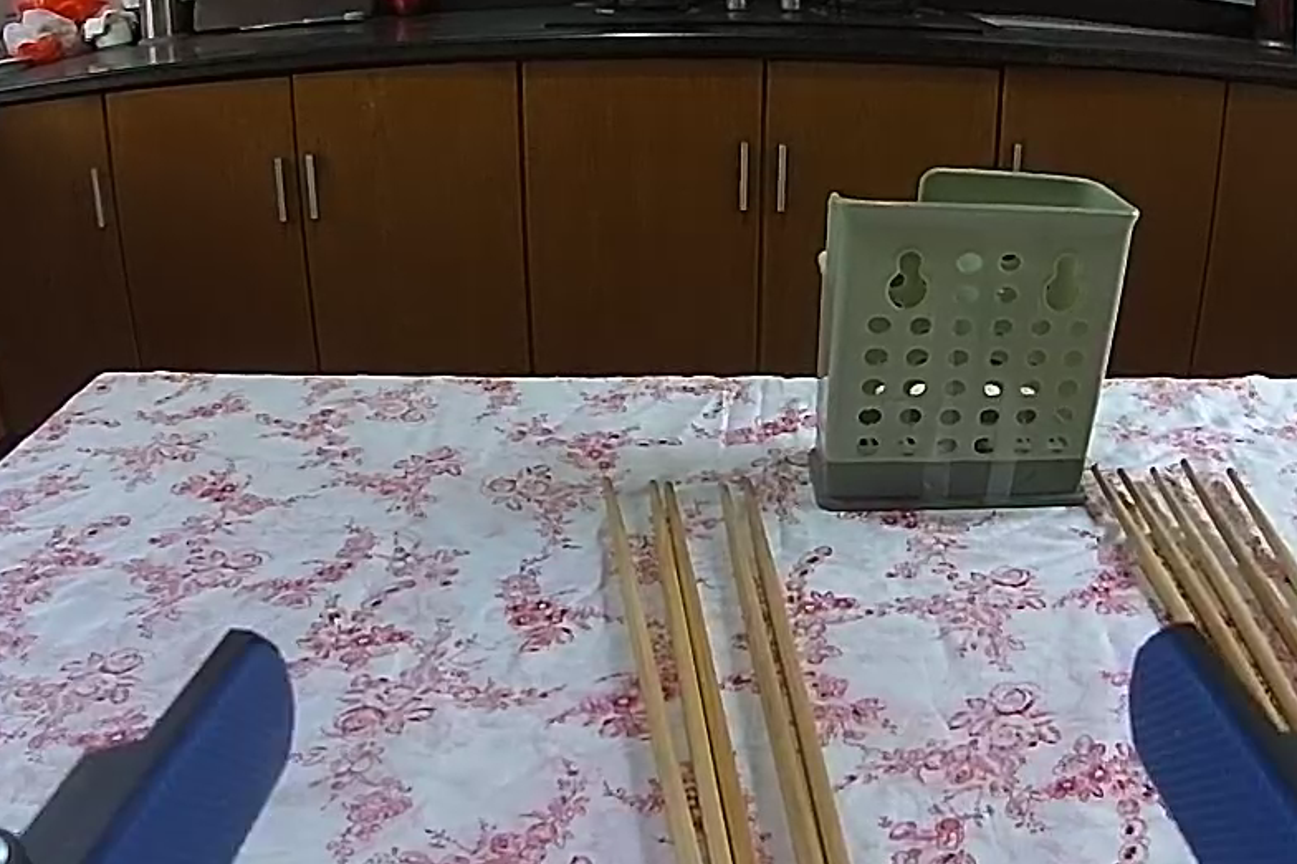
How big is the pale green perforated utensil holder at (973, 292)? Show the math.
Real size: about 15.1 cm
Edge pixels: (964, 505), (983, 171)
Size in the image = sqrt((983 - 964)^2 + (505 - 171)^2) = 335 px
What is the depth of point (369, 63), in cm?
145.9
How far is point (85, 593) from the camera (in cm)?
35.4
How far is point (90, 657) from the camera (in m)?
0.317
